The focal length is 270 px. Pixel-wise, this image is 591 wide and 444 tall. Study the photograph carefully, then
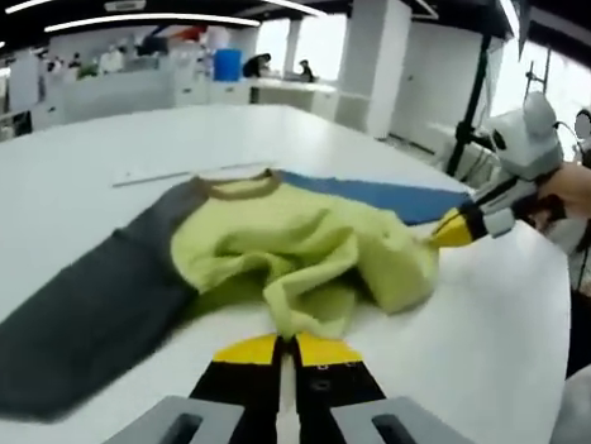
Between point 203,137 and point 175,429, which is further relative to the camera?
point 203,137

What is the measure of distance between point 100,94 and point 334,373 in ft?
3.692

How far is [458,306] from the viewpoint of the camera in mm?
235

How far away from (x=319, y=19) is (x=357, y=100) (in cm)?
252.9

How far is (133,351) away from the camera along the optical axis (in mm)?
147

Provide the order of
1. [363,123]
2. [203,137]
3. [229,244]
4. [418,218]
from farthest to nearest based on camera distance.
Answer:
[363,123], [203,137], [418,218], [229,244]

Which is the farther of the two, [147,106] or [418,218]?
[147,106]

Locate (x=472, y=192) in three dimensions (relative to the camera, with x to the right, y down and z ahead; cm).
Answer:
(42.3, -6.9, 53.8)

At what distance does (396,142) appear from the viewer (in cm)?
424.1

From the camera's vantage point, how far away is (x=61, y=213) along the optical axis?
0.826 feet

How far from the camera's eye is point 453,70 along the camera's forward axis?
3.312 metres

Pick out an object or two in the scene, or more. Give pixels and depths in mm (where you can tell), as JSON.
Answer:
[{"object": "garment", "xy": [248, 259], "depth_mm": 206}, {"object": "broad white table", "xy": [20, 215]}]

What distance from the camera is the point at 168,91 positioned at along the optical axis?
2.899 feet

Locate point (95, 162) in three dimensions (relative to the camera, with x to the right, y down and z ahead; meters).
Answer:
(-0.367, -0.111, 0.387)

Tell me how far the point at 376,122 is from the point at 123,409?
4381mm

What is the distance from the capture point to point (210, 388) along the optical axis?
69mm

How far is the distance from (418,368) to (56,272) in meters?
0.336

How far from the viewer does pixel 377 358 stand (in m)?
0.179
